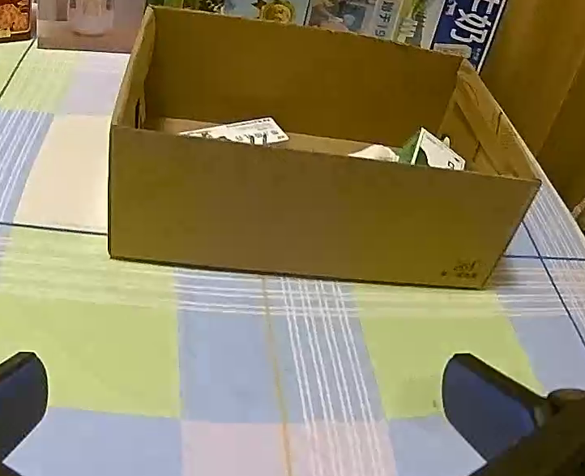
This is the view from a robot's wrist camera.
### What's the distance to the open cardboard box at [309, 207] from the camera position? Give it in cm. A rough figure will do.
About 45 centimetres

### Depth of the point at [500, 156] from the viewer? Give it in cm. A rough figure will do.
About 52 centimetres

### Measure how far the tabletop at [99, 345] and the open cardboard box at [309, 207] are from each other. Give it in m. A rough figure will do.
About 0.19 metres

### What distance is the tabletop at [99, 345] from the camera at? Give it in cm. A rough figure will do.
About 41 centimetres

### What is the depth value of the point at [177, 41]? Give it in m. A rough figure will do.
About 0.56 metres

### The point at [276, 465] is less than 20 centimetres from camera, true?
No

